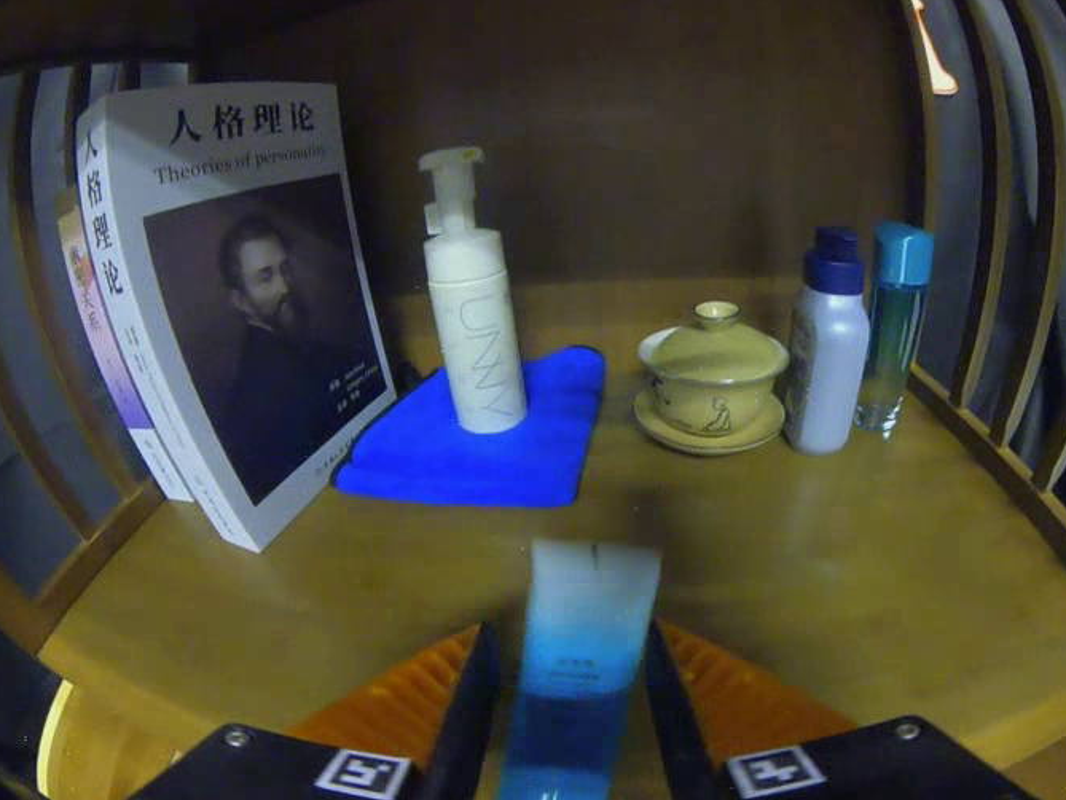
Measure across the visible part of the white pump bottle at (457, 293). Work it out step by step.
Physical size ≈ 4.4 cm
Opposite edges: (430, 298), (508, 284)
Apparent size = √((508 − 430)² + (298 − 284)²) = 79 px
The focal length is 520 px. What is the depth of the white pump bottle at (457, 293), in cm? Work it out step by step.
Distance from the camera = focal length × physical size ÷ apparent size = 520 × 4.4 ÷ 79 = 29.0 cm
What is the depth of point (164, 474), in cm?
26.4
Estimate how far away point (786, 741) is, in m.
0.073
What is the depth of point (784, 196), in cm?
31.7
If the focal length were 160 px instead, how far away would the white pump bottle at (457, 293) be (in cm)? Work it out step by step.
Distance from the camera = focal length × physical size ÷ apparent size = 160 × 4.4 ÷ 79 = 8.9 cm
